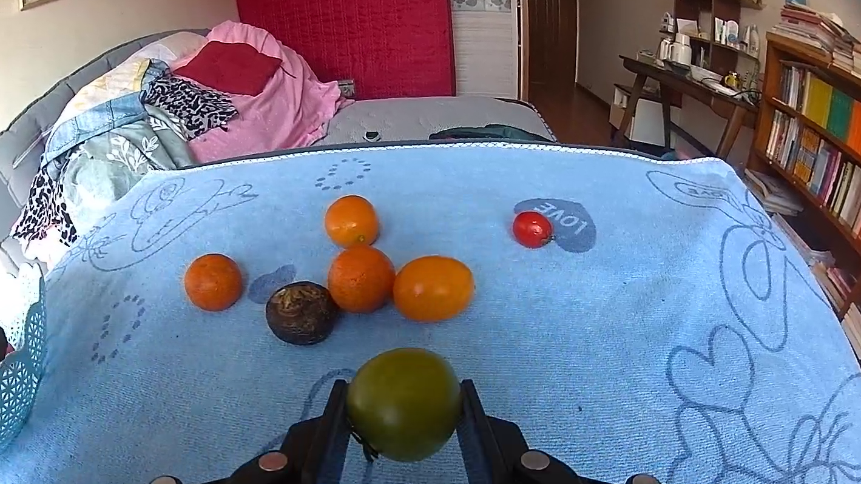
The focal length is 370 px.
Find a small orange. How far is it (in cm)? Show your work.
Pixel: (362, 274)
Edges: (361, 244), (361, 312)
Size in the image = 312 − 244 = 68 px
Actual size ≈ 3.7 cm
Distance from the camera = focal length × actual size / size in the image = 370 × 3.7 / 68 = 20.1 cm
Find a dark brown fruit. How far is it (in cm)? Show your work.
Pixel: (301, 309)
Edges: (272, 332), (330, 296)
Size in the image = √((330 − 272)² + (332 − 296)²) = 68 px
Actual size ≈ 3.8 cm
Distance from the camera = focal length × actual size / size in the image = 370 × 3.8 / 68 = 20.7 cm
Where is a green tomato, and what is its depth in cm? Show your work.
Pixel: (403, 397)
Edges: (366, 441), (446, 361)
Size in the image = √((446 − 366)² + (441 − 361)²) = 113 px
Actual size ≈ 3.3 cm
Distance from the camera = focal length × actual size / size in the image = 370 × 3.3 / 113 = 10.8 cm
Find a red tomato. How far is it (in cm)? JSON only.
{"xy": [531, 227], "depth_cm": 23.3}
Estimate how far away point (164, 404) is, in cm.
17.5
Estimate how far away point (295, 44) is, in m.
2.45
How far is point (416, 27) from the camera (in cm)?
226.8
